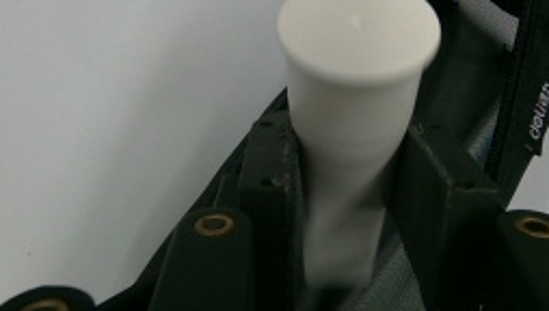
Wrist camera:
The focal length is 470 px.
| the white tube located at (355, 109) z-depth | 78 mm |
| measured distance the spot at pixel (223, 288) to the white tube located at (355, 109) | 36 mm |
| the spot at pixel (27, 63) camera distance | 212 mm |
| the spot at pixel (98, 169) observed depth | 202 mm |
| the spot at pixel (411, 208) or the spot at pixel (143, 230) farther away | The spot at pixel (143, 230) |
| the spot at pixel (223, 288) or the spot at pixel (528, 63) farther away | The spot at pixel (528, 63) |
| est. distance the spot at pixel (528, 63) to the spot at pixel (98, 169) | 167 mm |
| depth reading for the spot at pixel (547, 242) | 65 mm |
